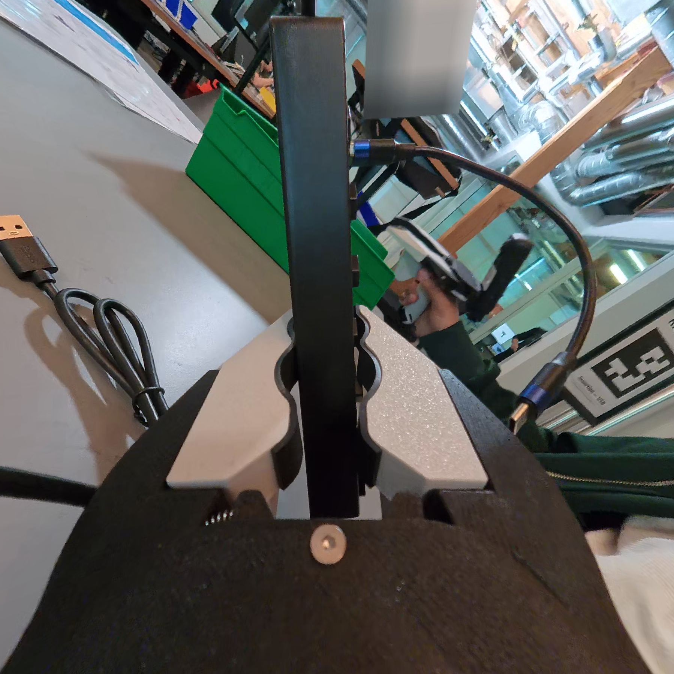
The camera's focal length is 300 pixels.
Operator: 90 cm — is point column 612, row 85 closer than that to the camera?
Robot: nope
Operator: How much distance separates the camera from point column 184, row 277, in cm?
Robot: 23.2 cm or so.
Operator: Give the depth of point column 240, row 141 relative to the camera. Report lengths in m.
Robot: 0.336 m or so.
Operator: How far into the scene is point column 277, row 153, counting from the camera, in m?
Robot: 0.335 m, roughly.
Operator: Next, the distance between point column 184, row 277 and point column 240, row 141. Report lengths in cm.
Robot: Approximately 20.1 cm.
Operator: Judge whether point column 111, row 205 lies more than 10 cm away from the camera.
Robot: yep
